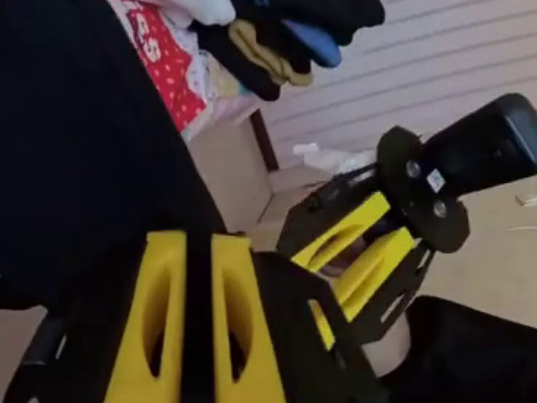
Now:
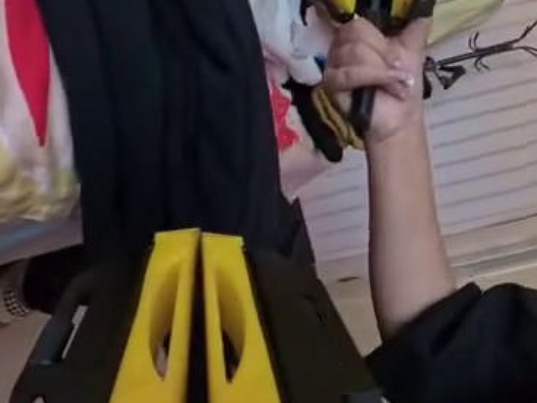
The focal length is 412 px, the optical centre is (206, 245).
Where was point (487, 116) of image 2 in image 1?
[456, 10]
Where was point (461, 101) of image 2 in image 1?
out of view
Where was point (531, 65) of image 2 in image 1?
out of view
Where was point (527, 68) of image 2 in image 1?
out of view
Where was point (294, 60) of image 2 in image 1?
[197, 2]
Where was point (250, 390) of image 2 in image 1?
moved
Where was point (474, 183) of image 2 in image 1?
[442, 81]
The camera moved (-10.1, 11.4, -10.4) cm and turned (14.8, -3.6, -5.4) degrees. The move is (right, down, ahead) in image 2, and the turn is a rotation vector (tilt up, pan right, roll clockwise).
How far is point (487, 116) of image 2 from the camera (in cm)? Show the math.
In image 1: (456, 10)
Lens distortion: too large to triangulate
Estimated depth ≈ 201.2 cm
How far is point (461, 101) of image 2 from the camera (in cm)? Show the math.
In image 1: out of view, so can't triangulate
Estimated depth ≈ 203.5 cm
